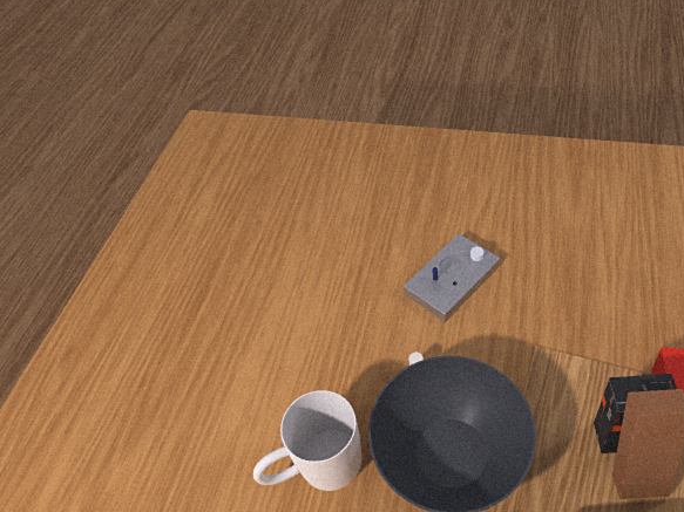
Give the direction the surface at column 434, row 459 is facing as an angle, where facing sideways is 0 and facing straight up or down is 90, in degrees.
90°

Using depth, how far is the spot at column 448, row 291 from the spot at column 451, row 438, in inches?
7.7 inches

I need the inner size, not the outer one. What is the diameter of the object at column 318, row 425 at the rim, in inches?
3.0 inches

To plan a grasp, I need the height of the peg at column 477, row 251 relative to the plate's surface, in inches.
0.4 inches

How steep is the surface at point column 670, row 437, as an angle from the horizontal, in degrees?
77°

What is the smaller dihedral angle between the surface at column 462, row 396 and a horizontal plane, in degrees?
48°

